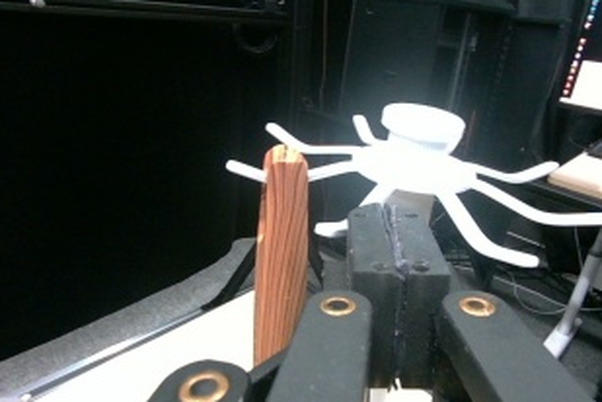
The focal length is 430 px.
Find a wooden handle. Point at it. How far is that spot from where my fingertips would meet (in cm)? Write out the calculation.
Where the fingertips would meet: pixel (377, 237), depth ≈ 11.2 cm
Wooden handle: pixel (283, 209), depth ≈ 14.8 cm
Ahead = object depth - fingertip depth = 14.8 - 11.2 = 3.6 cm
Right of the fingertips ≈ -3.0 cm
Down from the fingertips ≈ -0.7 cm
Total distance = √(ahead² + right² + down²) = √(3.6² + (-3.0)² + (-0.7)²) = 4.7 cm
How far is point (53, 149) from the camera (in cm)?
107.4
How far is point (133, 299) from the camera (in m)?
1.440
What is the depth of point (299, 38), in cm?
140.5
